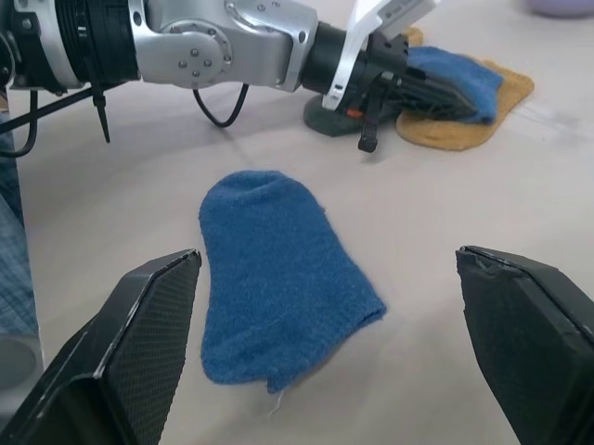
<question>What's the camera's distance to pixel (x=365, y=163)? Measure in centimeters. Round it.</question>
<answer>27 cm.</answer>
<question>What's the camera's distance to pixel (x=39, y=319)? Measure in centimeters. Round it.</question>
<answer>21 cm.</answer>
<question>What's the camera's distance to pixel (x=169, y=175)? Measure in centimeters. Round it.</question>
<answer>29 cm.</answer>
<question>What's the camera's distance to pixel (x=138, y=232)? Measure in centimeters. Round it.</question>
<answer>25 cm.</answer>
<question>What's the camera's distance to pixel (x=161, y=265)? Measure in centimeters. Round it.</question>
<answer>8 cm.</answer>
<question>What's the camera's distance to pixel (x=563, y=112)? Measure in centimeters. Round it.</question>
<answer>29 cm.</answer>
